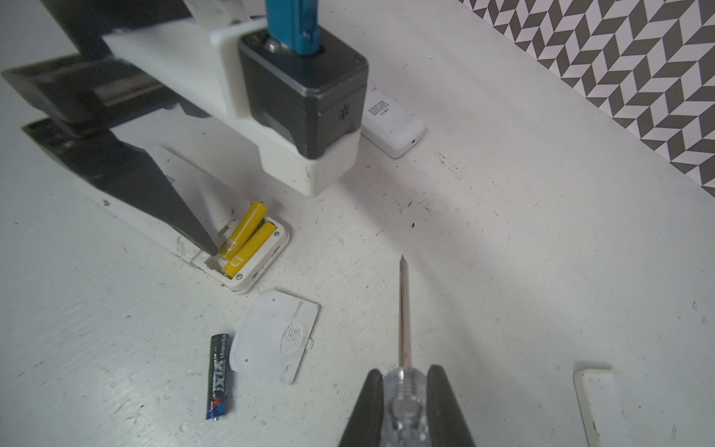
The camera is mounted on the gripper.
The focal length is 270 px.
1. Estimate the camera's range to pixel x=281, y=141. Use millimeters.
About 98 mm from the camera.
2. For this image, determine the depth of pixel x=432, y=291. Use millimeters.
Close to 204 mm.
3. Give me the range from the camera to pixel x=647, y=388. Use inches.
6.8 in.
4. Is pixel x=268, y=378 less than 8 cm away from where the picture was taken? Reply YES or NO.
NO
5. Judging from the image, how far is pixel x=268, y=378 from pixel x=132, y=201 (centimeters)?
It's about 11.4 cm.
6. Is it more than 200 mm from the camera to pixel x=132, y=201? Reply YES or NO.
NO
